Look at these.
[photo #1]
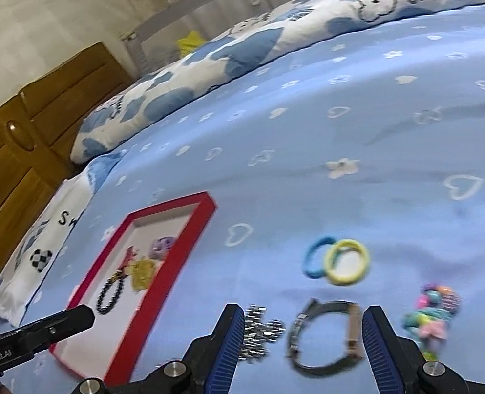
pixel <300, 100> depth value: 55.9 centimeters
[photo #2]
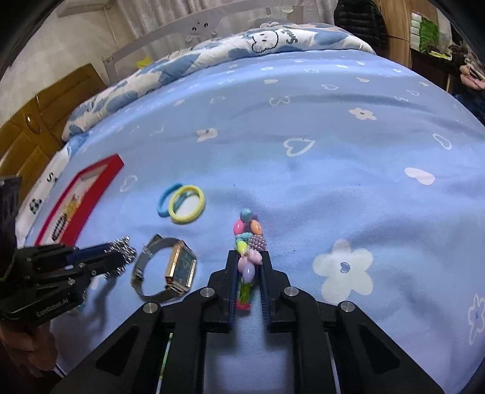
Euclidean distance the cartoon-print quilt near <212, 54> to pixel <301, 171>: 90.0 centimeters
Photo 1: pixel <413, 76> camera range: 43.2 centimeters
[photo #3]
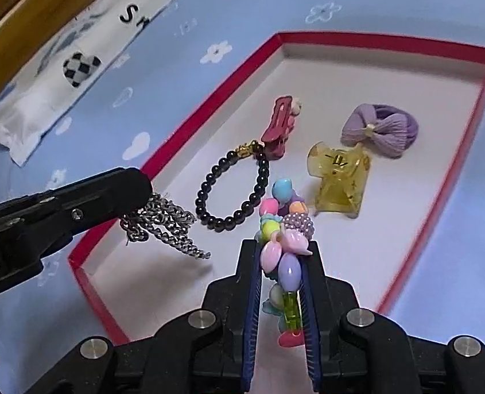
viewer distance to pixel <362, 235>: 18.8 centimeters
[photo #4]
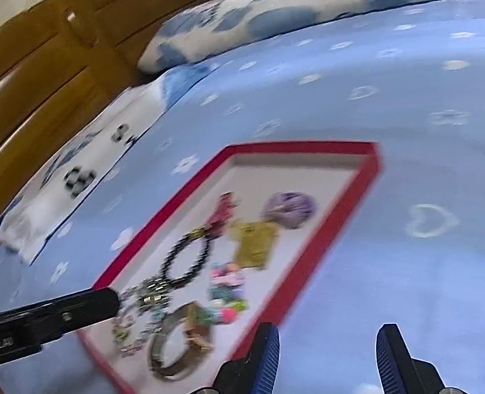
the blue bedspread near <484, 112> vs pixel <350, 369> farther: the blue bedspread near <484, 112>
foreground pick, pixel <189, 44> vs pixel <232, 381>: pixel <232, 381>
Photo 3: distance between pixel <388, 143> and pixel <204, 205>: 13.6 centimeters
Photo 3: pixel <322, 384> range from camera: 7.0 centimeters
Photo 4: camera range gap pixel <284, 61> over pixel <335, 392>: 54.6 centimeters
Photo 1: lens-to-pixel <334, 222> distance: 28.0 centimeters
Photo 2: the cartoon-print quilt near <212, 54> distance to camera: 67.5 centimeters
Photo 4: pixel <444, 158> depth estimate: 27.0 centimeters
